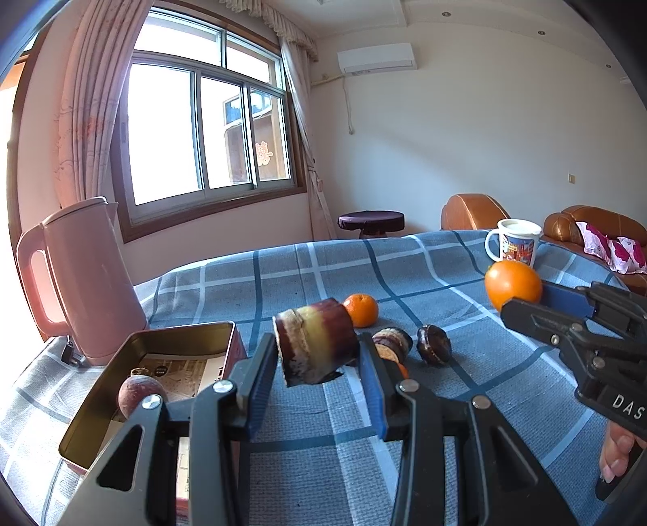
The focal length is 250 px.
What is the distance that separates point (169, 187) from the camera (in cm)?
115.4

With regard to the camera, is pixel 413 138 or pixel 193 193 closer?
pixel 193 193

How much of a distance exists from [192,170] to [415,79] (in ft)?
7.46

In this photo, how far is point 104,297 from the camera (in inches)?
9.92

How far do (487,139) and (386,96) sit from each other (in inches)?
43.94

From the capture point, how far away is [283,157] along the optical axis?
217.8cm

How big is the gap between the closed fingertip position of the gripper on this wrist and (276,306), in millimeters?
259

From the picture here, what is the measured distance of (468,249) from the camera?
44.1cm

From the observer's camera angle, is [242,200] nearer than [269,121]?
Yes

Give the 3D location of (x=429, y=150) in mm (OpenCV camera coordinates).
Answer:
(1128, -1261, 2054)

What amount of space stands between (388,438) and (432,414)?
1.6 centimetres

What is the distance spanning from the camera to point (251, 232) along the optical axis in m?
1.70

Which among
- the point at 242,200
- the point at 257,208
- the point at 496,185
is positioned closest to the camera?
the point at 242,200

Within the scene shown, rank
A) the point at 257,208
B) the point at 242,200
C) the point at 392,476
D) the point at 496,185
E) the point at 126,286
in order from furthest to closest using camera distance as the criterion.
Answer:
1. the point at 496,185
2. the point at 257,208
3. the point at 242,200
4. the point at 126,286
5. the point at 392,476

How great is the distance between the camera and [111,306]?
0.26 metres

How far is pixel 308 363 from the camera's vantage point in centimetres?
10.2

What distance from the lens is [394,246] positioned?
450 mm

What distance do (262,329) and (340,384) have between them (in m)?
0.15

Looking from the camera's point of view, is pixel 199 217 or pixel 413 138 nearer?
pixel 199 217

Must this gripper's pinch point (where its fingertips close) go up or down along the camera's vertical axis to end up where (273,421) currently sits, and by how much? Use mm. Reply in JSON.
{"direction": "down", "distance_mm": 89}

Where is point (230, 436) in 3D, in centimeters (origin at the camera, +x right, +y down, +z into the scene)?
(-2.8, 5.2, 6.5)

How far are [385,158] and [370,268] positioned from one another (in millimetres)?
2278

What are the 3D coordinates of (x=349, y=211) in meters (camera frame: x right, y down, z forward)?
(0.358, -0.715, 2.621)

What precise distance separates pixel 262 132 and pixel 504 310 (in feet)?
7.39

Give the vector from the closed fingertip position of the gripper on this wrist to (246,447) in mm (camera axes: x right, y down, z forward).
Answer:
(-55, 101, 27)

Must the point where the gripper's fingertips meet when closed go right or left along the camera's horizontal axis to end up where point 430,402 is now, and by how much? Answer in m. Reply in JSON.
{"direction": "right", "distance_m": 0.037}

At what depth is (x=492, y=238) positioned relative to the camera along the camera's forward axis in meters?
0.43
